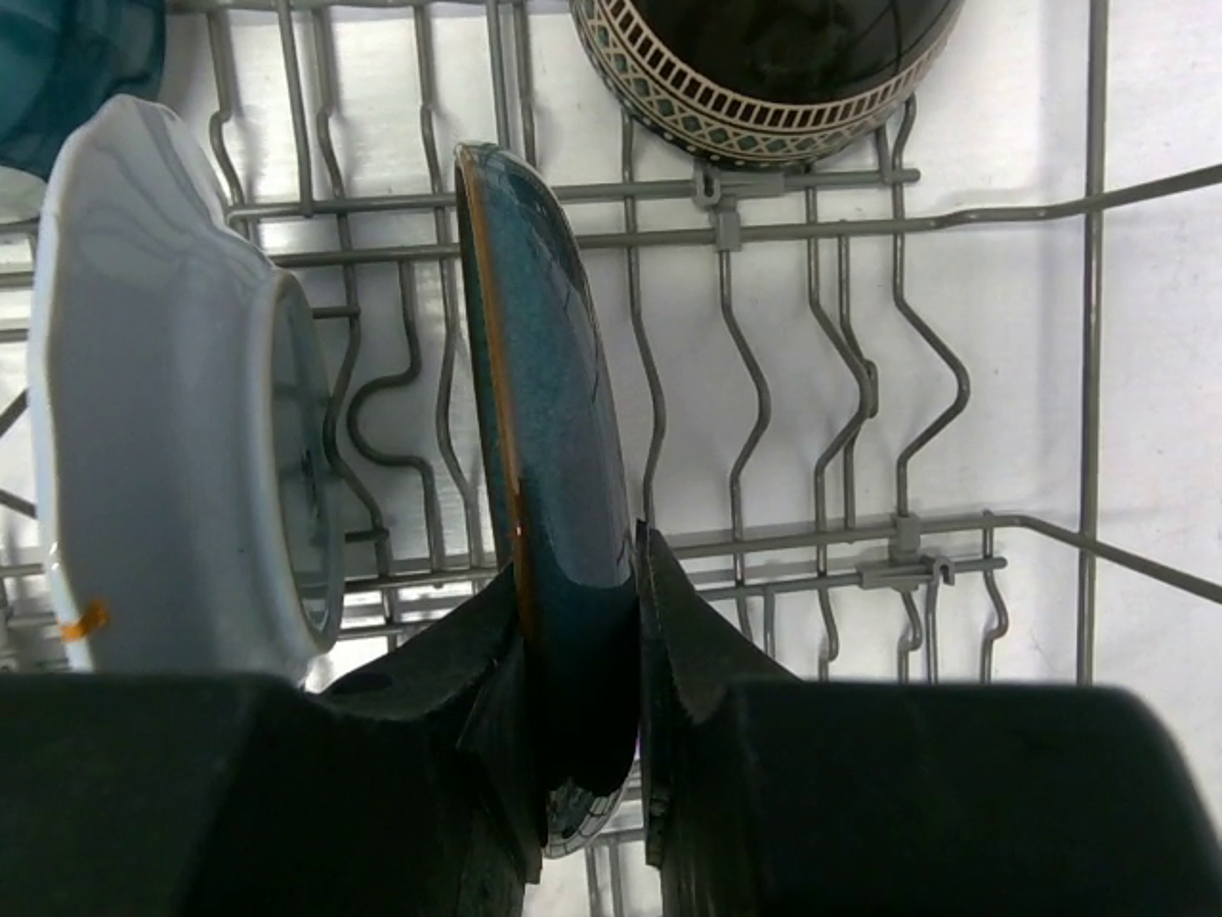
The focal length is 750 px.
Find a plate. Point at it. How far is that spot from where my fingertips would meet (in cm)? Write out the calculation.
Where the fingertips would meet: at (599, 548), depth ≈ 14.9 cm
Plate: at (548, 430), depth ≈ 10.4 cm
Ahead = object depth - fingertip depth = 10.4 - 14.9 = -4.5 cm
Right of the fingertips ≈ -0.5 cm
Down from the fingertips ≈ -2.2 cm
Total distance = sqrt(ahead^2 + right^2 + down^2) = sqrt((-4.5)^2 + (-0.5)^2 + (-2.2)^2) = 5.0 cm
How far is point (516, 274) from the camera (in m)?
0.10
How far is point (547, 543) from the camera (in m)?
0.10
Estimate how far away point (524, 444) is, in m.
0.10
